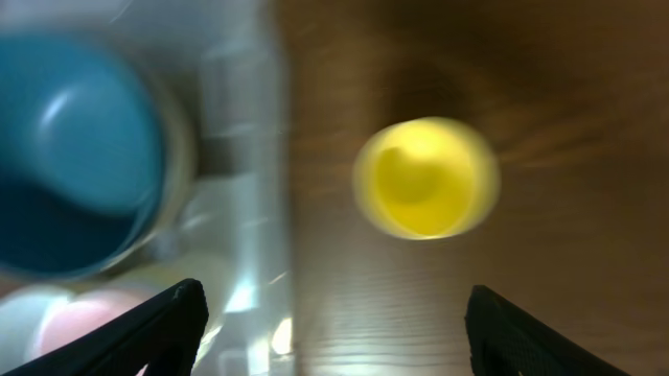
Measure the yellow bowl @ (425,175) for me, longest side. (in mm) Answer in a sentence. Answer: A ruler laid along the yellow bowl @ (425,175) would read about 122 millimetres.
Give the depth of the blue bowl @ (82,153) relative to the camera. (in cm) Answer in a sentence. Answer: In camera coordinates, the blue bowl @ (82,153) has a depth of 28.6 centimetres.
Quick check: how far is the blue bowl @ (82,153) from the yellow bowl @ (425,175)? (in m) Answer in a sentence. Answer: distance from the blue bowl @ (82,153) to the yellow bowl @ (425,175) is roughly 0.283 metres
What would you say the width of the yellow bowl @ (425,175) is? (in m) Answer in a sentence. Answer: A grasp on the yellow bowl @ (425,175) requires a jaw opening of about 0.076 metres.
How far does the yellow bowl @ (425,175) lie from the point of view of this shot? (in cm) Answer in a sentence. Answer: In camera coordinates, the yellow bowl @ (425,175) has a depth of 22.5 centimetres.
